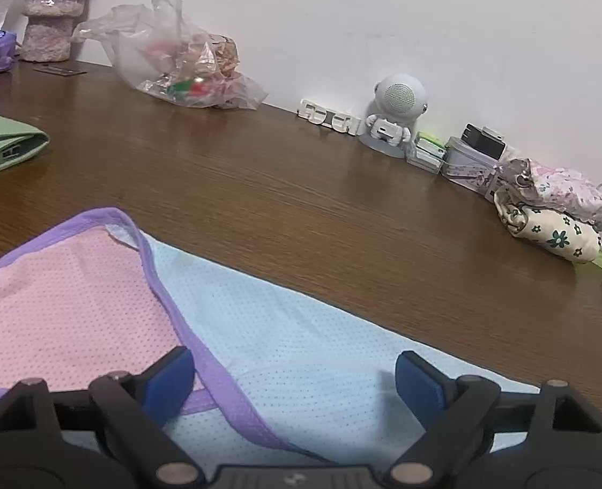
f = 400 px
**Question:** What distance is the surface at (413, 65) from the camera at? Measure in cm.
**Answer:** 60.3

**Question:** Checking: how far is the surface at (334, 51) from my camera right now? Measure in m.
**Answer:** 0.615

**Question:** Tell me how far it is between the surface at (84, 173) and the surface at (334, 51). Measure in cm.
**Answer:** 49.0

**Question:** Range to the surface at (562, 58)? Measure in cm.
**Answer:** 53.7

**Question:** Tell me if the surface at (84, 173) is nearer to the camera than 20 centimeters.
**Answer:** no

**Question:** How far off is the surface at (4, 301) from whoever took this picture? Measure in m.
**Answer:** 0.146

